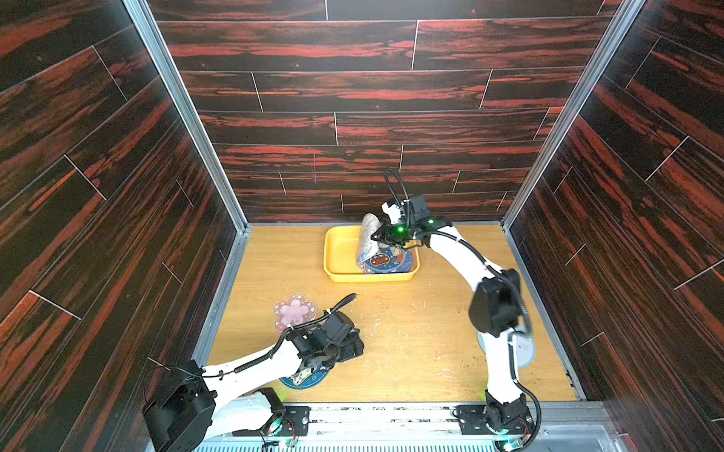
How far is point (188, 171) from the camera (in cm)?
89.4
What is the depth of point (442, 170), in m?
1.034
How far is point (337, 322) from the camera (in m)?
0.643
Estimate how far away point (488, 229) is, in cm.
120.5
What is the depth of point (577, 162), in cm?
84.5
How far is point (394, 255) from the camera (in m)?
1.088
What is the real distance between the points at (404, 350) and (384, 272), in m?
0.293
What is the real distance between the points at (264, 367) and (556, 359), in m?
0.920
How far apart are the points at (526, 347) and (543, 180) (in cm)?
59.8
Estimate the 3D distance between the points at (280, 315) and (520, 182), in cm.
103.9
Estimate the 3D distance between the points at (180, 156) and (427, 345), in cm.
97.0
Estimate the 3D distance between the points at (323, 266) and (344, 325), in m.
0.379
